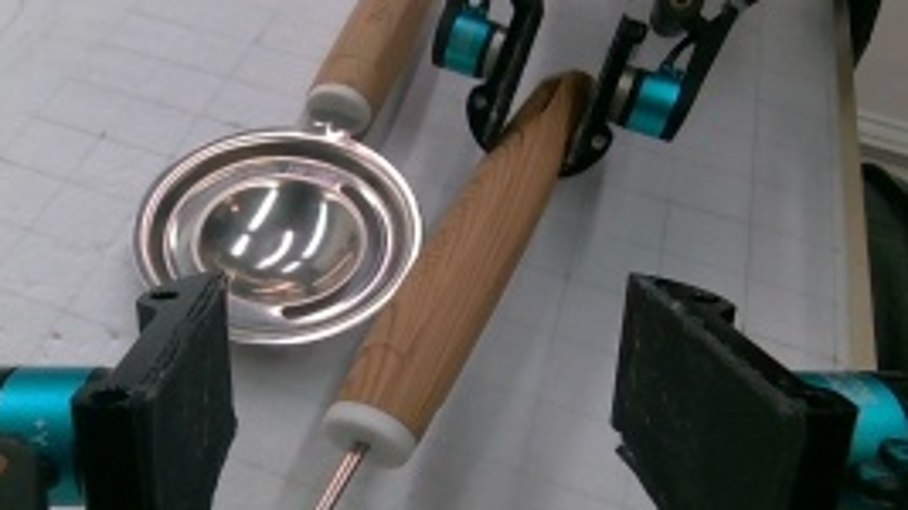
**Question:** As seen in the photo, which lies farther from the camera: the shiny metal egg separator or the wooden handle?
**Answer:** The shiny metal egg separator

**Question:** Please work out how wide the wooden handle is. (in millimetres)
**Answer:** About 18 millimeters

